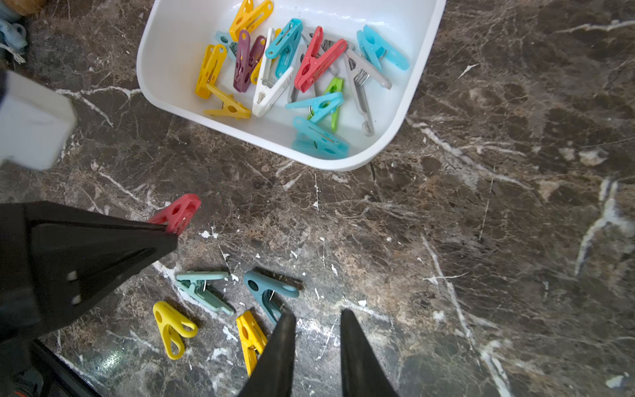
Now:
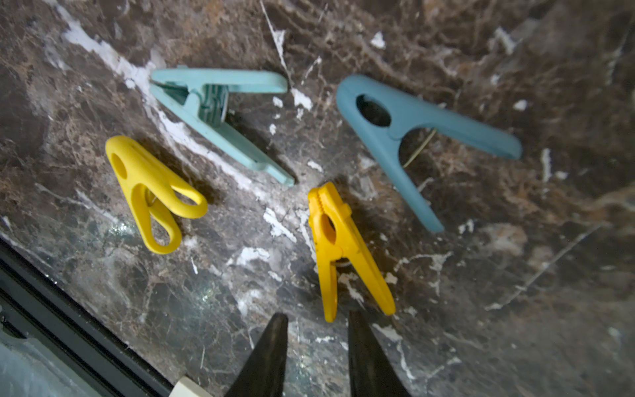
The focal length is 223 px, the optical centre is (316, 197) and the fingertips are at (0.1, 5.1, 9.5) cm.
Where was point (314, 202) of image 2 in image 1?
[238, 321]
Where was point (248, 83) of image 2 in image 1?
[213, 278]
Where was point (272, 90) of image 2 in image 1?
[222, 277]
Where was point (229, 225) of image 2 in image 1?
[207, 338]
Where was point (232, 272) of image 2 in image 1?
[209, 364]
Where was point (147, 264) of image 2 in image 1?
[164, 369]
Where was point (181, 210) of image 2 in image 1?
[185, 333]
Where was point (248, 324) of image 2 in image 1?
[218, 396]
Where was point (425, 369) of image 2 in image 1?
out of view
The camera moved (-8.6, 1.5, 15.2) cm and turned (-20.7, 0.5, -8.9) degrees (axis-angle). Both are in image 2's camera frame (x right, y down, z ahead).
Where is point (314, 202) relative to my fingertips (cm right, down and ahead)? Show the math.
Same point in image 1: (238, 321)
Lens distortion: small
Without the rotation = (238, 321) rotated by (20.7, -0.5, 8.9) degrees = (234, 219)
Shift in x = 234 − 314 = -80 px
Pixels from centre = 234 − 316 = -82 px
Depth = (focal length × move right − pixels from centre × move ahead) ÷ shift = (223 × (-8.6) − (-82) × 15.2) ÷ (-80) = (-1917.8 − (-1246.4)) ÷ (-80) = -671.4 ÷ (-80) = 8.4 cm
Right of the camera = (x − centre x) × depth ÷ focal length = (314 − 316) × 8.4 ÷ 223 = -0.1 cm
Down from the camera = (y − centre y) × depth ÷ focal length = (202 − 197) × 8.4 ÷ 223 = 0.2 cm
From the fingertips = (right, down, depth) − fingertips = (-0.1, 0.2, 8.4) − (0.1, 5.1, 9.5) = (-0.2, -4.9, -1.1) cm
Between the fingers? no
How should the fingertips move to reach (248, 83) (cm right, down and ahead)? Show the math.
Same point in image 1: (213, 278)
Lens distortion: small, but non-square pixels can throw off triangulation
Estimated depth ≈ 8.1 cm
Right of the camera ≈ -2.5 cm
Down from the camera ≈ -3.8 cm
From the fingertips = (right, down, depth) − fingertips = (-2.5, -3.8, 8.1) − (0.1, 5.1, 9.5) = (-2.6, -8.9, -1.4) cm
Between the fingers? no
